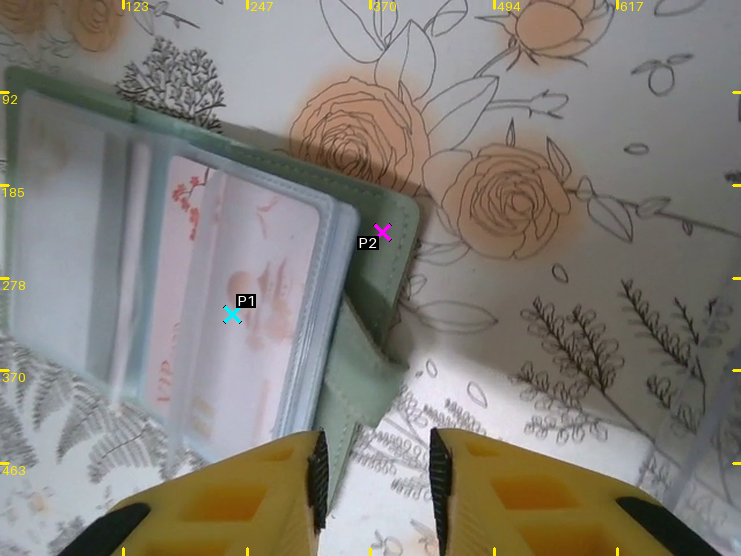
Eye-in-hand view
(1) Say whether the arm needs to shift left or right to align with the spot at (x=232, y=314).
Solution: left
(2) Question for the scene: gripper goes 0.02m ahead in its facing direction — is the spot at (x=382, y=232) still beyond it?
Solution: Yes.
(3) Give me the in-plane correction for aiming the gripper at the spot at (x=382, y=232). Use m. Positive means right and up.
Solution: +0.001, +0.032
